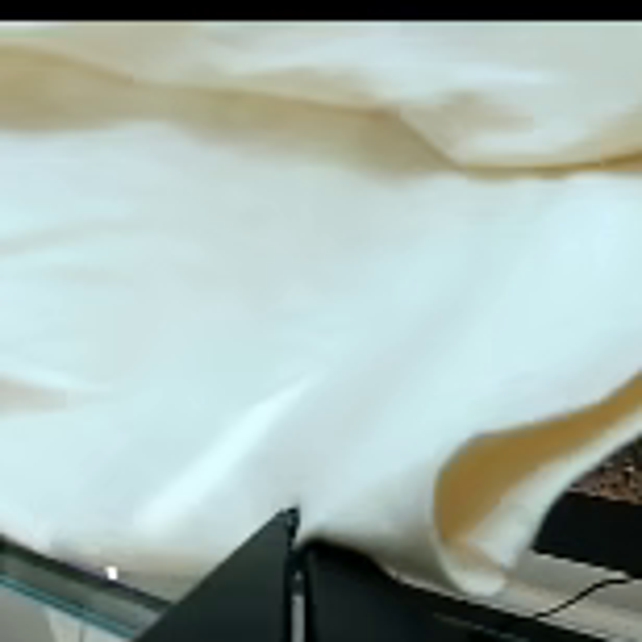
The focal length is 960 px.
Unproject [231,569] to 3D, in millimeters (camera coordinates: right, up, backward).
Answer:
(-13, -36, -134)

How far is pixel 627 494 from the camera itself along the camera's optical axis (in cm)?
33.9

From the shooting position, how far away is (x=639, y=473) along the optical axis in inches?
13.19

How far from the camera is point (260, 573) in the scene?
0.133 m

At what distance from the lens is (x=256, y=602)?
123mm

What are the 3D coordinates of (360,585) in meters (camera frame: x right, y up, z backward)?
(0.005, -0.036, -0.128)

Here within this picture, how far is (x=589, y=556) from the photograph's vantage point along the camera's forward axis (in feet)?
1.144

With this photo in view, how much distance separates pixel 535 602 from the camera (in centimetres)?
36.3

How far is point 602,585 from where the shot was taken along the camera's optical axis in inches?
13.63

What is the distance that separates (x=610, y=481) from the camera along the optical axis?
34.1 centimetres

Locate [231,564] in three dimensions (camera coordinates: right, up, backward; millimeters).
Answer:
(-13, -36, -137)

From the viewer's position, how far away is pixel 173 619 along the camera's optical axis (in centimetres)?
11.7
